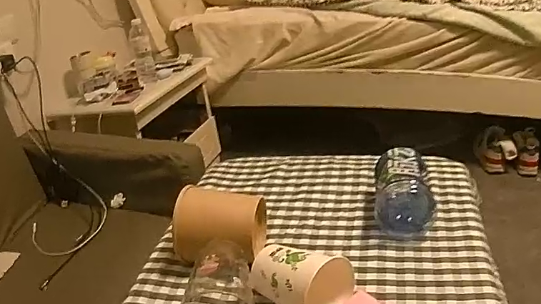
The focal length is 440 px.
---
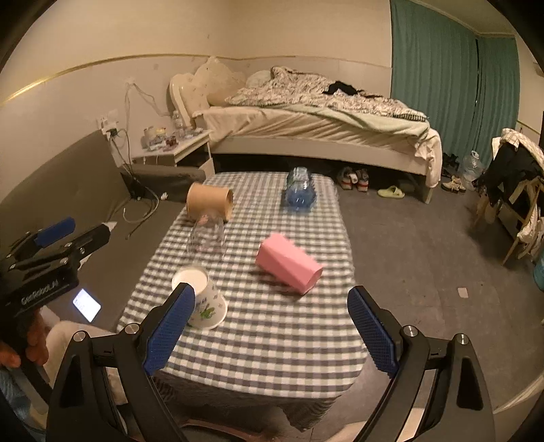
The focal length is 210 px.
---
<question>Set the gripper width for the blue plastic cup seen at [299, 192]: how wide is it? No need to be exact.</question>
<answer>about 66 mm</answer>
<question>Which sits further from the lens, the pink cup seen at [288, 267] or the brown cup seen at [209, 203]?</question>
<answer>the brown cup</answer>
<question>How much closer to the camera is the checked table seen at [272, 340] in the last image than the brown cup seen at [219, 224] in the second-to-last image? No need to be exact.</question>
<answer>183 mm</answer>
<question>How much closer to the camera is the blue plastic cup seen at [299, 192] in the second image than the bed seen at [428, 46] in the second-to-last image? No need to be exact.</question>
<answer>907 mm</answer>
